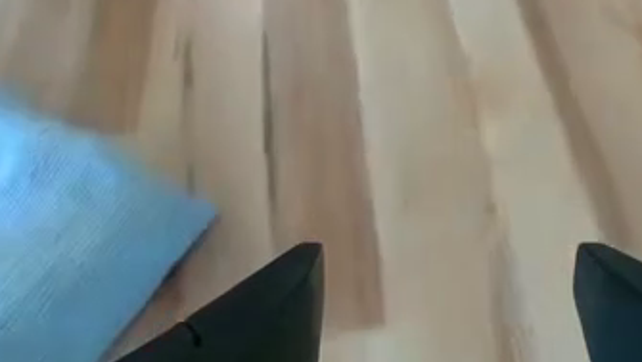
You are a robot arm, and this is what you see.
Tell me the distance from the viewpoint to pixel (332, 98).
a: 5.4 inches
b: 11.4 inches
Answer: b
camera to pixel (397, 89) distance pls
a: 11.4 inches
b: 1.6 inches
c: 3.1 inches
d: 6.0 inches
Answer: a
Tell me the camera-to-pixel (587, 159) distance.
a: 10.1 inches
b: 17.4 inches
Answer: a
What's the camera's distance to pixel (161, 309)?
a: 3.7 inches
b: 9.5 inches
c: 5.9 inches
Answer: b
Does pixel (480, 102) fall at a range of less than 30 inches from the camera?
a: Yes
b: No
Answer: a
